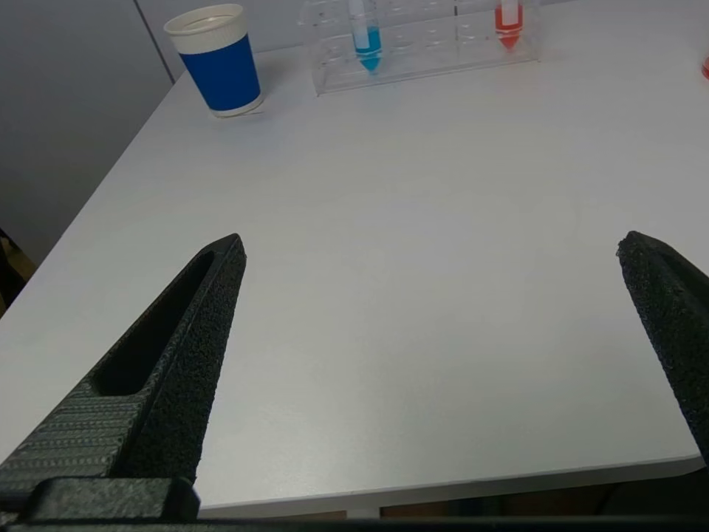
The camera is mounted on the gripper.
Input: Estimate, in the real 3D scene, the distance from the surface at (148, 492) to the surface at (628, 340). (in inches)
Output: ~9.3 inches
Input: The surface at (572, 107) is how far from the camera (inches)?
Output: ~15.9 inches
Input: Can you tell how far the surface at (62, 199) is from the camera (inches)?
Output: ~34.6 inches
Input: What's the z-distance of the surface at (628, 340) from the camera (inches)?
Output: ~9.1 inches
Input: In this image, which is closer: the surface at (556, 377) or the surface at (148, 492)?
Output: The surface at (148, 492)
